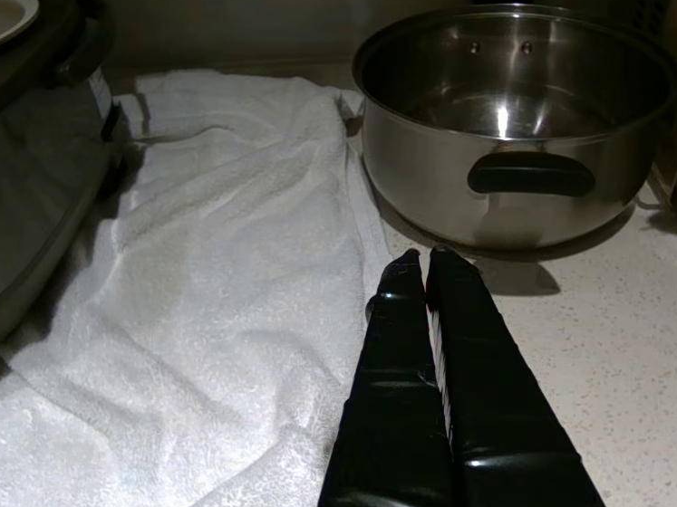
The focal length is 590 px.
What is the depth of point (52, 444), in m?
0.347
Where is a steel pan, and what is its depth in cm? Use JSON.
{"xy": [515, 114], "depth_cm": 55.7}
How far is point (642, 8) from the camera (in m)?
0.548
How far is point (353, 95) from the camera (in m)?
0.620
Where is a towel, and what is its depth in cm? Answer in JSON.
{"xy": [202, 264], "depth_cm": 46.0}
